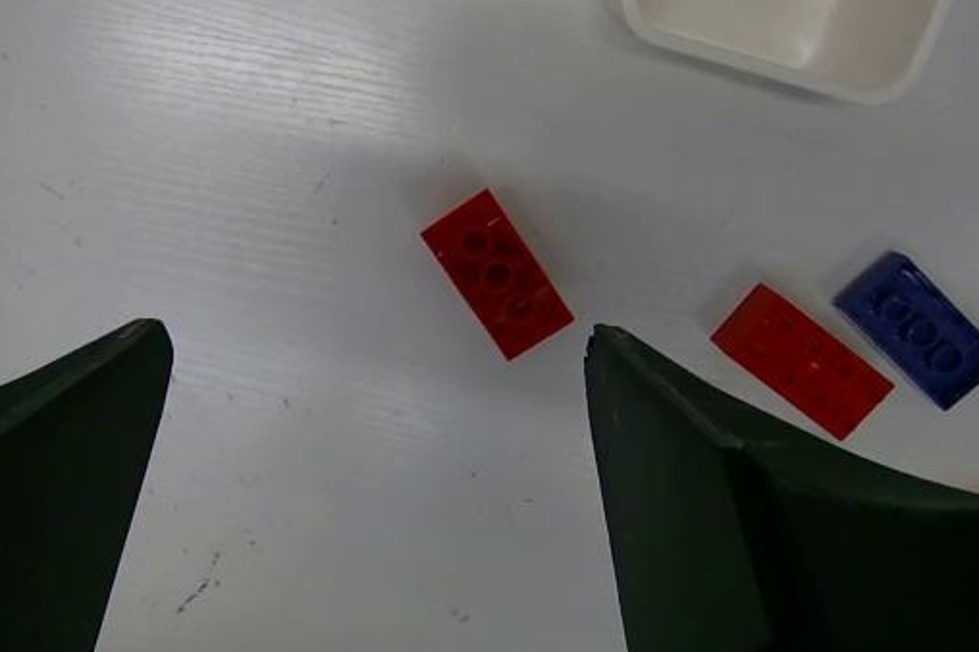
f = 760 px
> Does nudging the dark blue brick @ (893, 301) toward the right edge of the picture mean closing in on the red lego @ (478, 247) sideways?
No
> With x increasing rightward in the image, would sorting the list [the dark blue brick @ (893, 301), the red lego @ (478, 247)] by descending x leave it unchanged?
Yes
